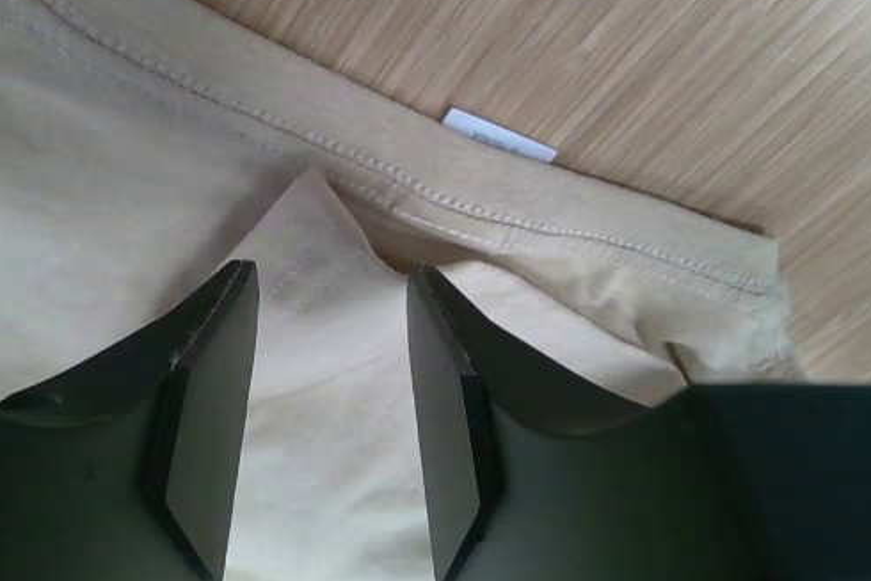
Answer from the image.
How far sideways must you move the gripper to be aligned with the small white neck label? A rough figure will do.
3 cm to the right.
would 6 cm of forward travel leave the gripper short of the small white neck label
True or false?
False.
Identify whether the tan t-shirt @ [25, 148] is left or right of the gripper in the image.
Left.
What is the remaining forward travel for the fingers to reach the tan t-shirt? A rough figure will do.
3 cm.
